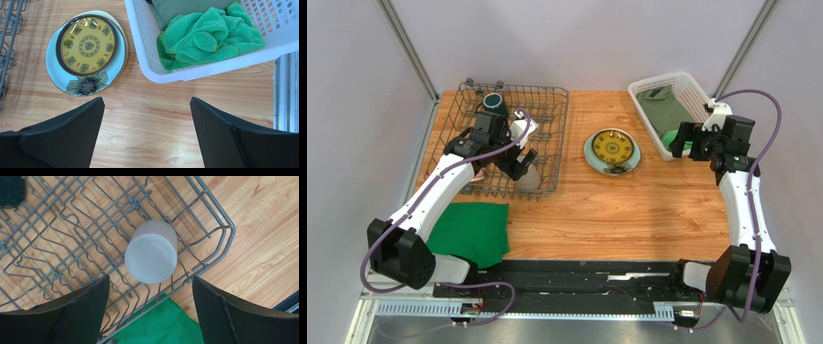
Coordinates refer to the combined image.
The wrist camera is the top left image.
Q: Where's the white lattice basket at [140, 53] relative to the claw, left or right? Tell me briefly.
A: Relative to my fingers, the white lattice basket at [140, 53] is on my left.
Q: How far are you from the yellow patterned plate at [87, 45]? Measure from the fingertips. (Unit: inches) Tell me briefly.
A: Right now, the yellow patterned plate at [87, 45] is 10.9 inches from the gripper tips.
Q: The gripper must shift which way to line up with the crumpled green towel at [211, 35], left or right? Tell me briefly.
A: Relative to the gripper, the crumpled green towel at [211, 35] is on the right.
